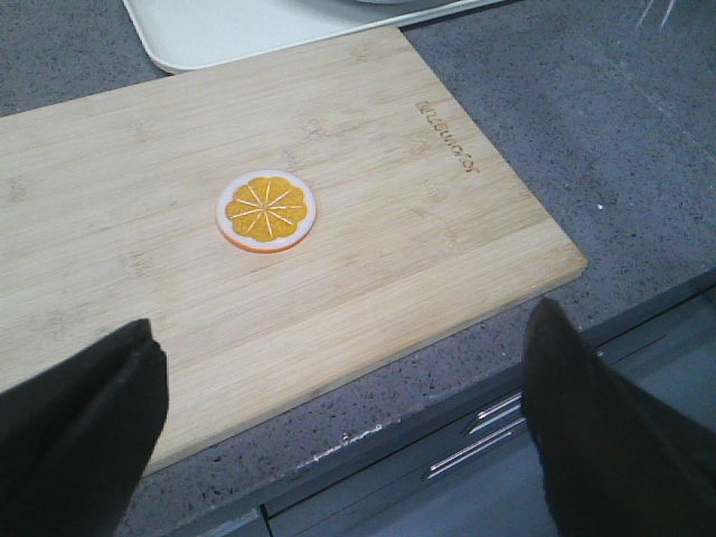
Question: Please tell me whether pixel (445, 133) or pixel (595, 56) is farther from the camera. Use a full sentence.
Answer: Comparing pixel (445, 133) with pixel (595, 56), the object at greater depth is pixel (595, 56).

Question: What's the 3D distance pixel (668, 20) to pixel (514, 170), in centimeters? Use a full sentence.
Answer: The Euclidean distance from pixel (668, 20) to pixel (514, 170) measures 24.7 centimetres.

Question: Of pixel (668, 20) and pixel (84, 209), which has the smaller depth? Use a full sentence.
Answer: In this photo, of pixel (668, 20) and pixel (84, 209), the one closer to the camera is pixel (84, 209).

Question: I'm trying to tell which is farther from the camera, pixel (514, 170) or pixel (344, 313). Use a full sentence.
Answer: Comparing how far pixel (514, 170) and pixel (344, 313) are from the camera, the farther is pixel (514, 170).

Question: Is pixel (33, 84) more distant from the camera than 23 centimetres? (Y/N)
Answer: Y.

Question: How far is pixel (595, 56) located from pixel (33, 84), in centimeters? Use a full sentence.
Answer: From pixel (595, 56) to pixel (33, 84) it is 41.5 centimetres.

